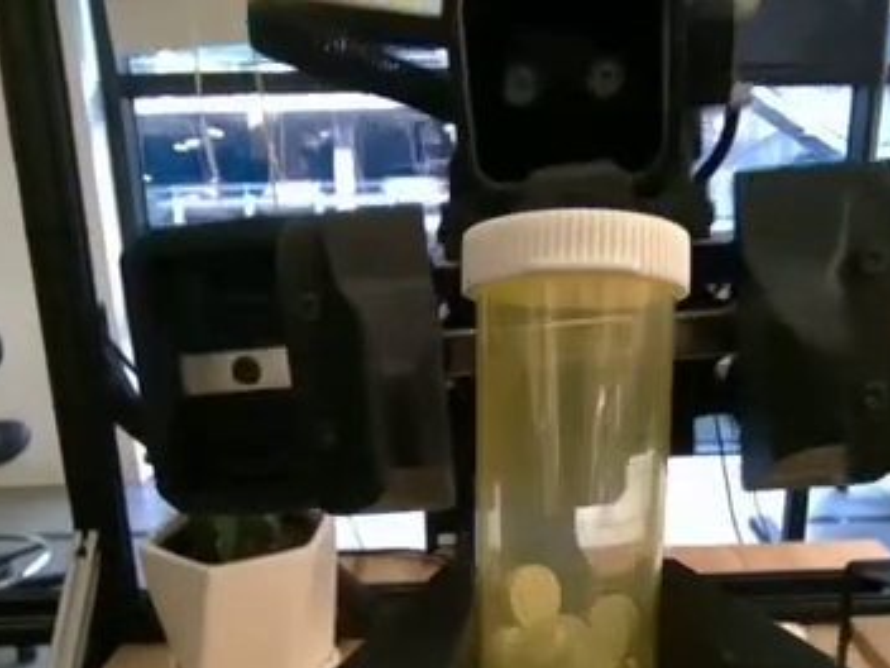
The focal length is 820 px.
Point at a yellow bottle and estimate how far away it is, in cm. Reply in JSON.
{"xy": [575, 269], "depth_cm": 9.0}
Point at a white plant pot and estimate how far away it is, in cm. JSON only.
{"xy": [249, 611], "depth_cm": 57.4}
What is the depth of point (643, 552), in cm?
9.3
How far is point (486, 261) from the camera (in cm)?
9.2
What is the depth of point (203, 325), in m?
0.166
